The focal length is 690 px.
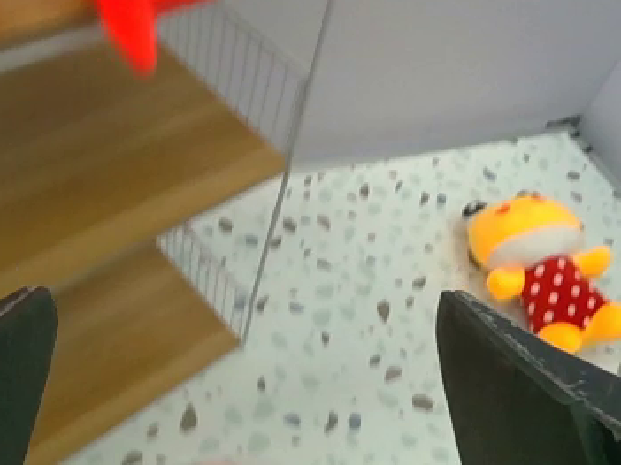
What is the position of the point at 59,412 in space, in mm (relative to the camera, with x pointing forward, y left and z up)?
(569, 208, -149)

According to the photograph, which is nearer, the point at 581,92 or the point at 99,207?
the point at 99,207

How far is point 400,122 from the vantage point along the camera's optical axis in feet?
2.811

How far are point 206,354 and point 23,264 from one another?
10.92 inches

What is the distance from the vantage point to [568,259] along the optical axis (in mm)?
722

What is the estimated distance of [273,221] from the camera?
0.732m

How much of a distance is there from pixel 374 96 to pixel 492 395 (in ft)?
2.329

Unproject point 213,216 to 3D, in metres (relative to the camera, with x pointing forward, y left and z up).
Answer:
(0.749, 0.106, 0.018)

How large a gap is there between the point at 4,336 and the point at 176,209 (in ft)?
1.002

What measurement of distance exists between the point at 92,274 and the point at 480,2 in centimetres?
49.8

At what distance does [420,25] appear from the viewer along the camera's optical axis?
0.736m

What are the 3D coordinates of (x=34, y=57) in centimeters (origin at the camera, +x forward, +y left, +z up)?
(26.1, 10.8, 6.8)

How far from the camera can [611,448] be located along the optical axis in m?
0.076

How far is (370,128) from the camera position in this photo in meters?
0.840

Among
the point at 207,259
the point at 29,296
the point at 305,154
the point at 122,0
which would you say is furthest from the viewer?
the point at 305,154

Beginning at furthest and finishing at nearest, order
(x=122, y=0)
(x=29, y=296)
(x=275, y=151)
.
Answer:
(x=275, y=151) → (x=122, y=0) → (x=29, y=296)

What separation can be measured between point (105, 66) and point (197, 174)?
12.3 centimetres

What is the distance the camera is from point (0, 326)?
4.61 inches

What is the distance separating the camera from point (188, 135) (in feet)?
1.514

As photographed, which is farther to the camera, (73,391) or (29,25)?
(73,391)

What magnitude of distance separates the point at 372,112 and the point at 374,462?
40.0 centimetres

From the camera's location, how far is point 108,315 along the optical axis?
0.634 meters

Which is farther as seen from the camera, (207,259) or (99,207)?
(207,259)
